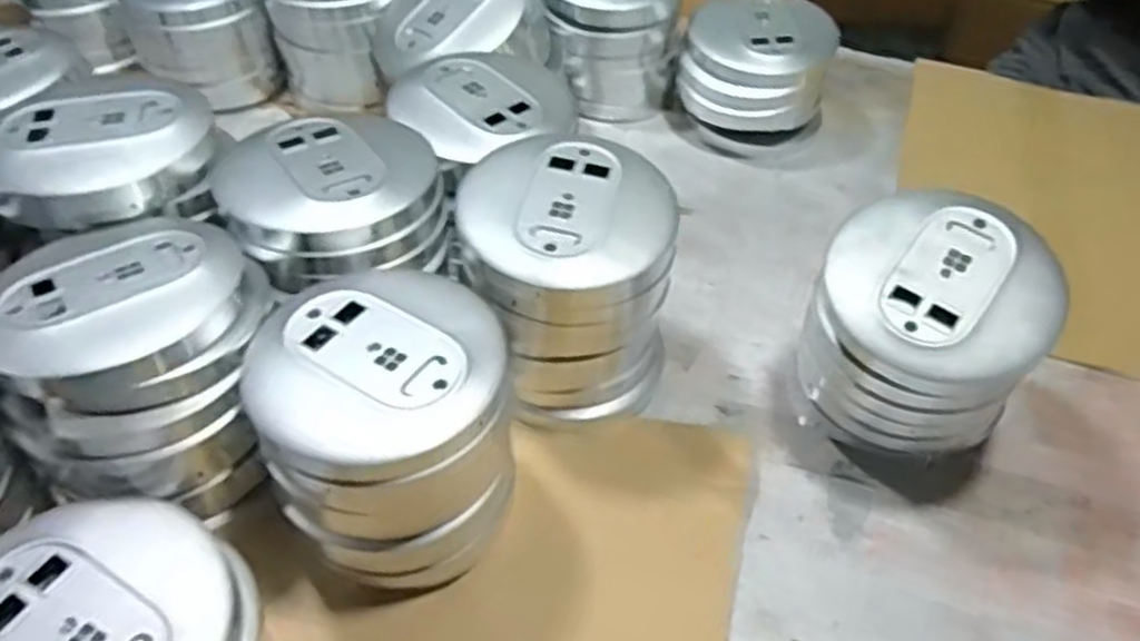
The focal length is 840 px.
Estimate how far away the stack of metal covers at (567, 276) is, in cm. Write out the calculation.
Endpoints: (567, 135), (567, 422)
Actual size ~ 19.4 cm
Apparent size = 422 - 135 = 287 px
Distance = focal length * actual size / apparent size = 840 * 19.4 / 287 = 56.8 cm
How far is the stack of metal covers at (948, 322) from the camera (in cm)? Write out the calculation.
Endpoints: (804, 322), (1066, 322)
Actual size ~ 17.0 cm
Apparent size = 1066 - 804 = 262 px
Distance = focal length * actual size / apparent size = 840 * 17.0 / 262 = 54.5 cm
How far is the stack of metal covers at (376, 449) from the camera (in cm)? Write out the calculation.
Endpoints: (376, 270), (376, 588)
Actual size ~ 18.3 cm
Apparent size = 588 - 270 = 318 px
Distance = focal length * actual size / apparent size = 840 * 18.3 / 318 = 48.3 cm
